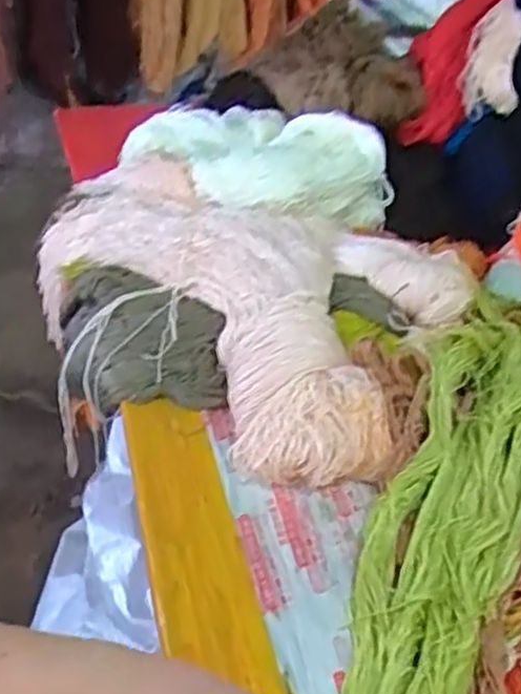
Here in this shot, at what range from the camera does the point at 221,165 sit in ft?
2.634

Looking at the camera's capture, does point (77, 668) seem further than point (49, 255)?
No

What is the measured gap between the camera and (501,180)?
0.775m

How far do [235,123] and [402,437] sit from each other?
465 millimetres

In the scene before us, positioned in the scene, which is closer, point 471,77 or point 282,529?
point 282,529

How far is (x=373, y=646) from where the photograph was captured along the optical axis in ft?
1.490

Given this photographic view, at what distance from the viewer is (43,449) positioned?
1405 millimetres

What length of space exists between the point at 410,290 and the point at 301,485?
0.184 m

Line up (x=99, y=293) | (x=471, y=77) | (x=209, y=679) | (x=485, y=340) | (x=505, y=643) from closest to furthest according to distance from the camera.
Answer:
(x=209, y=679) < (x=505, y=643) < (x=485, y=340) < (x=99, y=293) < (x=471, y=77)

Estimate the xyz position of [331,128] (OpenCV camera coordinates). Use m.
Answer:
(0.072, -0.222, 0.838)

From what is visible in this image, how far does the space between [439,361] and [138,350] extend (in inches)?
9.52

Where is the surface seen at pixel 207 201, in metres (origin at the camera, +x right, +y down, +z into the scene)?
(-0.053, -0.143, 0.798)

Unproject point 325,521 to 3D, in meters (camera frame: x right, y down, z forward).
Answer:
(0.045, 0.121, 0.546)

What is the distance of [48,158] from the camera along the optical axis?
2.193m

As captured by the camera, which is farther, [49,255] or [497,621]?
[49,255]

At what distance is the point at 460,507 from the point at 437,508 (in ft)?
0.049

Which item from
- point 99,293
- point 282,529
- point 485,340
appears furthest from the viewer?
point 99,293

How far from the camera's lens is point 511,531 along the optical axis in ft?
1.636

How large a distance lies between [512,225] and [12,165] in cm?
178.8

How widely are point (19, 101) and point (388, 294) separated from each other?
6.048 feet

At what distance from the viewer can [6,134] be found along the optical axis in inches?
88.12

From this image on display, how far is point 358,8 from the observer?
104.0cm

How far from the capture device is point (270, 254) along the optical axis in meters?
0.698
